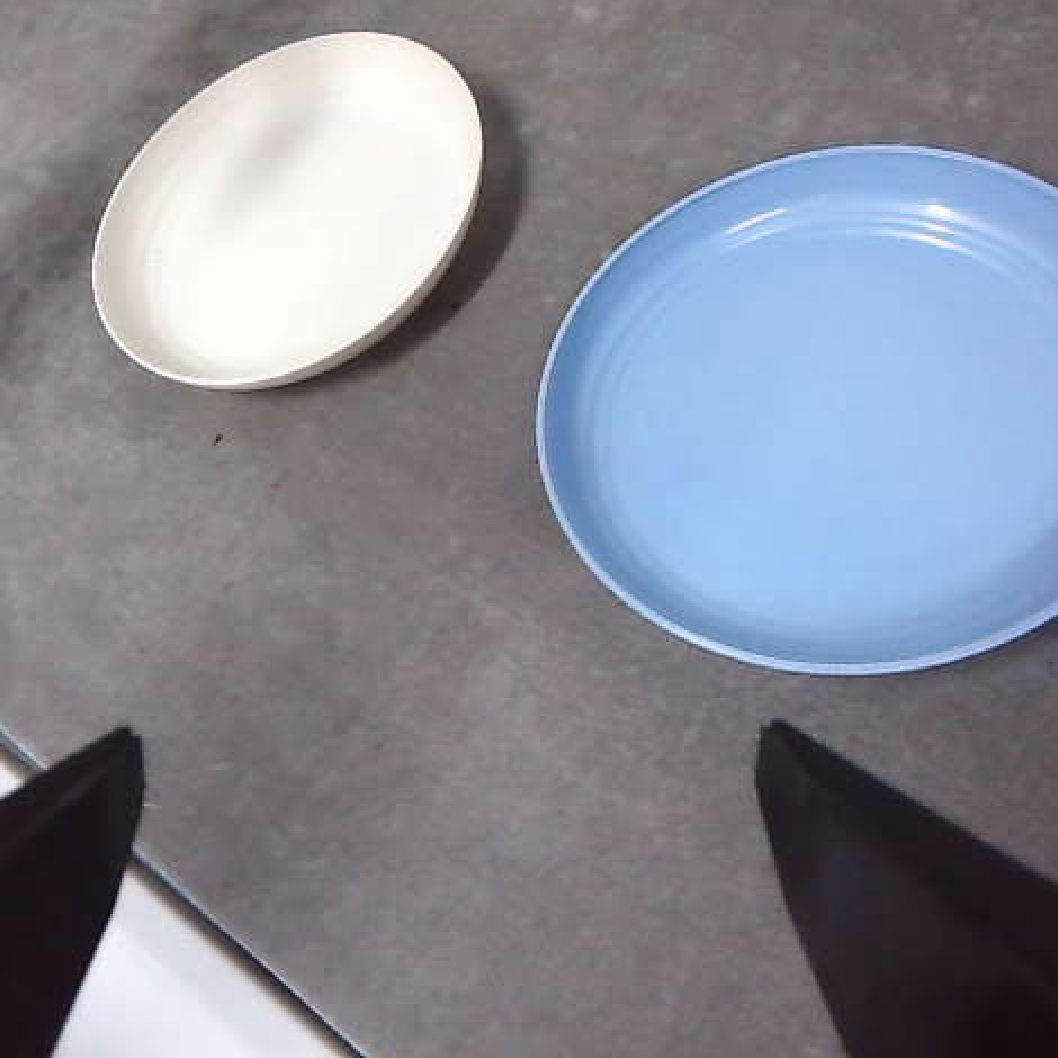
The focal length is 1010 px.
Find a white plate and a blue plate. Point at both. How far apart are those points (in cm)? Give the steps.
White plate: at (289, 214), depth ≈ 49.6 cm
Blue plate: at (845, 404), depth ≈ 35.5 cm
Offset in the image plane ≈ 24.2 cm
Depth offset = 49.6 − 35.5 = 14.1 cm
Distance = √(offset in the image plane² + depth offset²) = √(24.2² + 14.1²) = 28.0 cm
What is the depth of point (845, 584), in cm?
33.0
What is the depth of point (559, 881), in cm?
32.5
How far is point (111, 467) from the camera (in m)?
0.47
